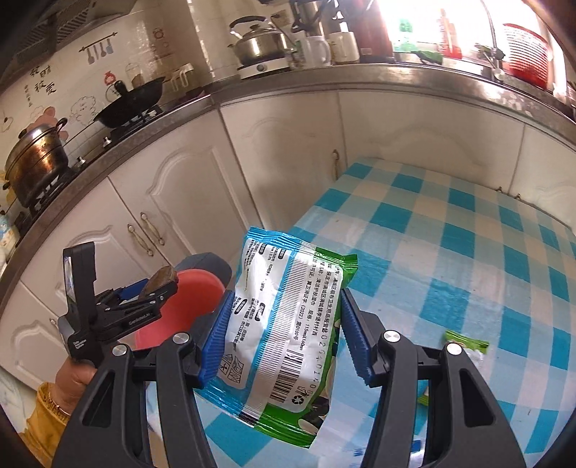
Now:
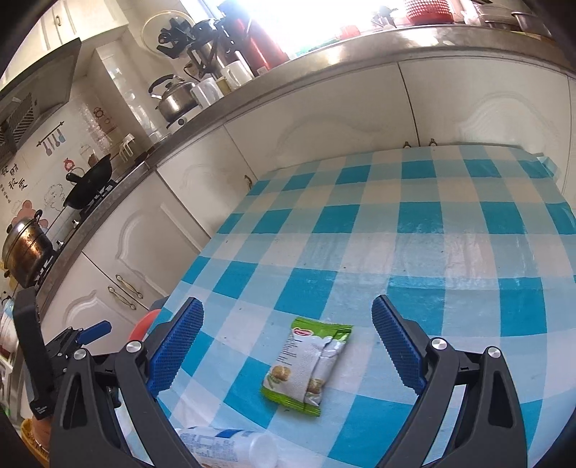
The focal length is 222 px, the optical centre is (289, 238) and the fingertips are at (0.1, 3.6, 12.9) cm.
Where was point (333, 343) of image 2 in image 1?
[480, 355]
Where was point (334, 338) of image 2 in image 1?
[479, 351]
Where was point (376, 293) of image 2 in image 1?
[497, 319]
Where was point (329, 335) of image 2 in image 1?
[476, 348]
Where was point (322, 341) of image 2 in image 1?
[475, 353]
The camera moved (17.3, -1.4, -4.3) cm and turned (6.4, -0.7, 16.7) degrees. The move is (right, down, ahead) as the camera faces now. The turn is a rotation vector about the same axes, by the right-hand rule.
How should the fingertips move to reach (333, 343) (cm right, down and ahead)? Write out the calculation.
Same point in image 1: (480, 355)
Lens distortion: too large to triangulate
Estimated depth ~ 15.6 cm
Right of the camera ~ 3.4 cm
Down from the camera ~ 8.2 cm
From the fingertips = (right, down, depth) - fingertips = (3.4, 8.2, 15.6) - (0.1, 3.6, 12.9) = (3.3, 4.6, 2.7) cm
Would the fingertips close on that exact spot? no
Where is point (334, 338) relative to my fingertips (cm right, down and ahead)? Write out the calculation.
Same point in image 1: (479, 351)
Lens distortion: too large to triangulate
Estimated depth ~ 16.1 cm
Right of the camera ~ 3.6 cm
Down from the camera ~ 8.0 cm
From the fingertips = (right, down, depth) - fingertips = (3.6, 8.0, 16.1) - (0.1, 3.6, 12.9) = (3.5, 4.4, 3.2) cm
Would the fingertips close on that exact spot? no
